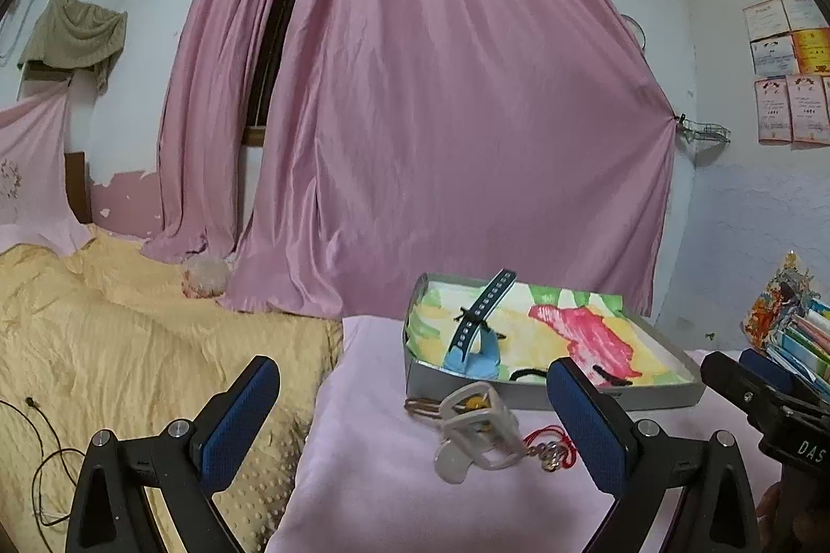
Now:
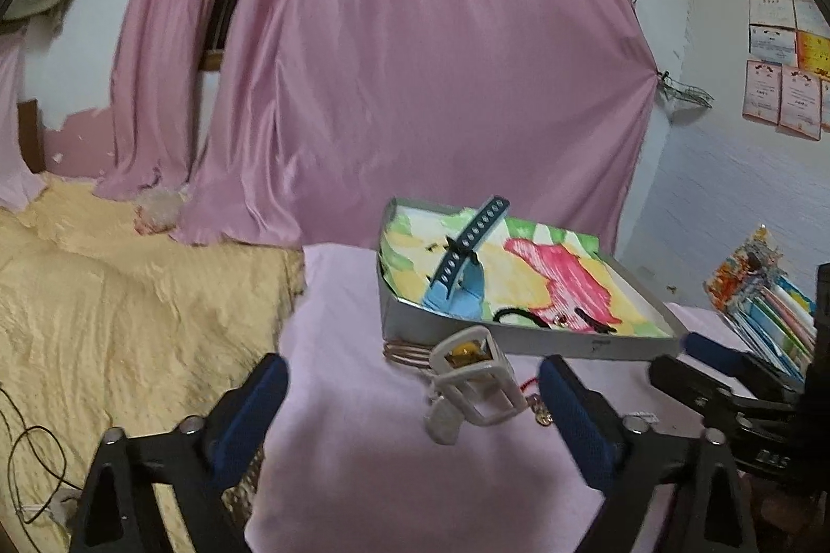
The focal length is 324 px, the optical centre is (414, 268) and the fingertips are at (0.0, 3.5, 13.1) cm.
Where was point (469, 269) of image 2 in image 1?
[484, 336]
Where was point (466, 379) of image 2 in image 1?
[472, 427]
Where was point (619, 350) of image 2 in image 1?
[633, 399]
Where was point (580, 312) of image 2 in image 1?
[598, 369]
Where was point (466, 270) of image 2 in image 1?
[482, 337]
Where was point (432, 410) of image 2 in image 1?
[439, 452]
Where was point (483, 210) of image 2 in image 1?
[493, 282]
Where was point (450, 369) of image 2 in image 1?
[454, 416]
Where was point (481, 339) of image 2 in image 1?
[483, 391]
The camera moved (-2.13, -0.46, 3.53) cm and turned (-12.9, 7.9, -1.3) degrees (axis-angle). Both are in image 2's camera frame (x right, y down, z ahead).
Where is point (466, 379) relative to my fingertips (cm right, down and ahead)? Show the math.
In image 1: (472, 427)
Lens distortion: significant, but it mostly cancels in the depth
Without the rotation = (472, 427) rotated by (12.9, -7.9, 1.3) degrees = (421, 343)
Disparity in x = 421 - 466 = -45 px
Pixels from centre = 421 - 414 = 7 px
Depth = (focal length * move right - pixels from centre * move ahead) / disparity = (324 * (-2.13) - 7 * 3.53) / (-45) = (-690.12 - 24.71) / (-45) = -714.83 / (-45) = 15.9 cm
Right of the camera: about 2.7 cm
Down from the camera: about 5.7 cm
Offset = (right, down, depth) - fingertips = (2.7, 5.7, 15.9) - (0.0, 3.5, 13.1) = (2.7, 2.2, 2.8) cm
Would closing now pinch that exact spot? no
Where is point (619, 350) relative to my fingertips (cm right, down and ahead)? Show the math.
In image 1: (633, 399)
Lens distortion: too large to triangulate
Depth: about 24.7 cm
Right of the camera: about 18.8 cm
Down from the camera: about 7.5 cm
Offset = (right, down, depth) - fingertips = (18.8, 7.5, 24.7) - (0.0, 3.5, 13.1) = (18.8, 4.0, 11.6) cm
Would closing now pinch that exact spot? no
